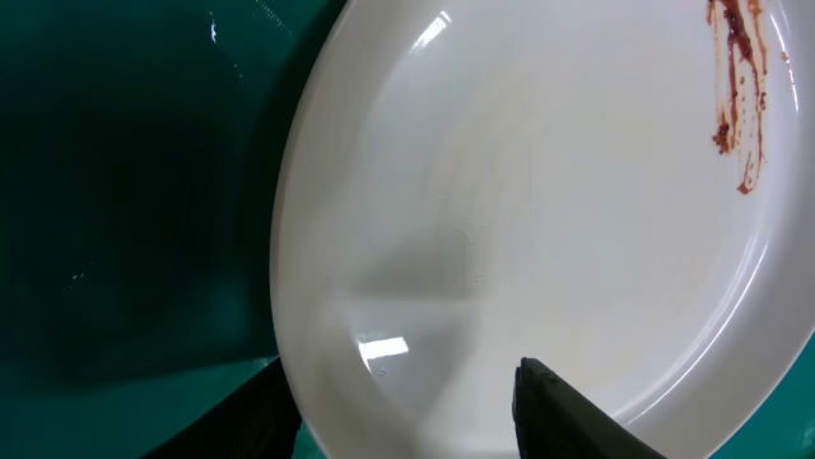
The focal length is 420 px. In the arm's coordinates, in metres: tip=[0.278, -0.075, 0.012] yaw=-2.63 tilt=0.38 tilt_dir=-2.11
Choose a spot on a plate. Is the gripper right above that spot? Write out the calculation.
Plate: pixel (544, 205)
Where the gripper would land: (389, 347)
Error right in the picture ≈ 0.046 m
Error up in the picture ≈ 0.035 m
Picture right, in the arm's axes = (cos(yaw), sin(yaw)) = (cos(-2.63), sin(-2.63)) = (-0.872, -0.490)
Picture up, in the arm's axes = (-sin(yaw), cos(yaw)) = (0.490, -0.872)
Move = error right × picture right + error up × picture up = 0.046 × (-0.872, -0.490) + 0.035 × (0.490, -0.872) = (-0.023, -0.053) m
New position = tip + move = (0.278, -0.075) + (-0.023, -0.053) = (0.255, -0.128) m
Distance to move = √((-0.023)² + (-0.053)²) = 0.058 m
Lined up (within 0.02 m)? 0.058 ≥ 0.02, so no
